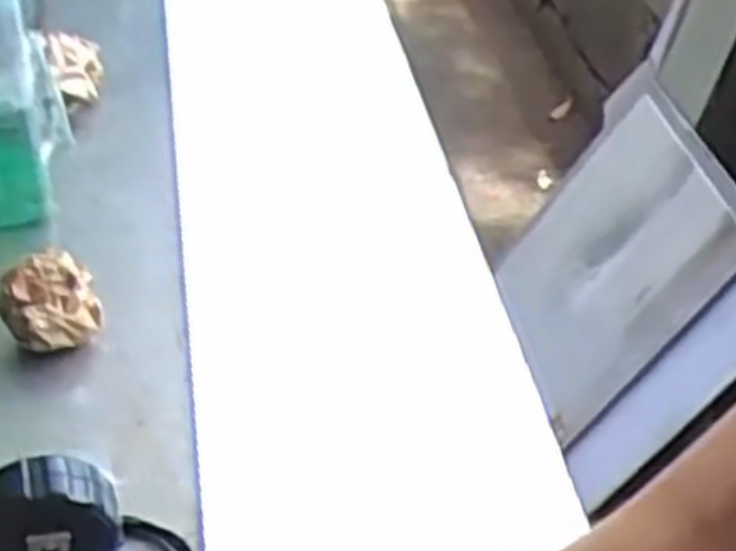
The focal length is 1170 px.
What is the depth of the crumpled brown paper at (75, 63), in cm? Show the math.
Endpoints: (74, 34), (74, 101)
True size ≈ 5.9 cm
Size in the image = 101 - 34 = 67 px
Distance from the camera = focal length * true size / size in the image = 1170 * 5.9 / 67 = 103.0 cm
